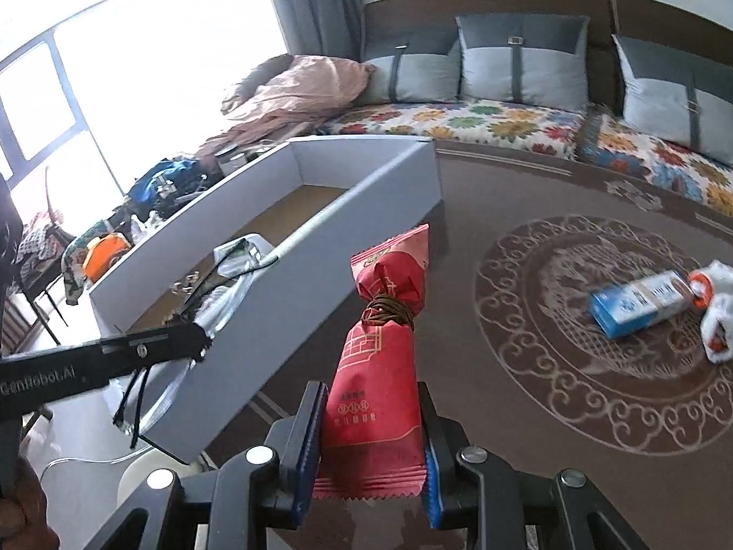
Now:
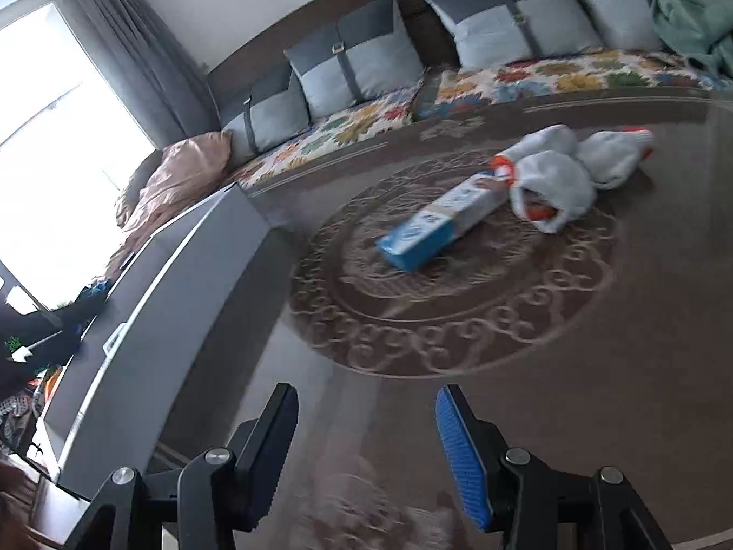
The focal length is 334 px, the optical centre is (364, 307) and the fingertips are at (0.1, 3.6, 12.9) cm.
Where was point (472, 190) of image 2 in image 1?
[670, 288]
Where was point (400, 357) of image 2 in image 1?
[593, 418]
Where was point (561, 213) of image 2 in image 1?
[727, 352]
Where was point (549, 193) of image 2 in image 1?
[730, 335]
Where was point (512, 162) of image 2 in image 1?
[710, 286]
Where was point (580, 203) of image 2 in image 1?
out of view
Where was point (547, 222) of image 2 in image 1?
[715, 353]
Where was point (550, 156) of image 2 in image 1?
out of view
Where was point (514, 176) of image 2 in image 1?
[706, 298]
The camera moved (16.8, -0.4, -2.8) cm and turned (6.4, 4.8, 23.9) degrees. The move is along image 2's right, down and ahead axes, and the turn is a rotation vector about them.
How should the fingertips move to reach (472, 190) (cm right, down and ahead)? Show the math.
In image 1: (670, 288)
Lens distortion: too large to triangulate
Depth by eye ≈ 30.0 cm
Right of the camera ≈ 10.6 cm
Down from the camera ≈ -11.3 cm
Offset = (right, down, depth) - fingertips = (10.6, -11.3, 30.0) - (0.1, 3.6, 12.9) = (10.5, -14.9, 17.1) cm
Would closing now pinch that exact spot? no
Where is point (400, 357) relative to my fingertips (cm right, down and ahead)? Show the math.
In image 1: (593, 418)
Lens distortion: too large to triangulate
Depth by eye ≈ 25.0 cm
Right of the camera = (x - centre x) * depth / focal length = (400 - 364) * 25.0 / 334 = 2.7 cm
Down from the camera = (y - centre y) * depth / focal length = (357 - 307) * 25.0 / 334 = 3.7 cm
Offset = (right, down, depth) - fingertips = (2.7, 3.7, 25.0) - (0.1, 3.6, 12.9) = (2.6, 0.1, 12.1) cm
Would closing now pinch that exact spot? no
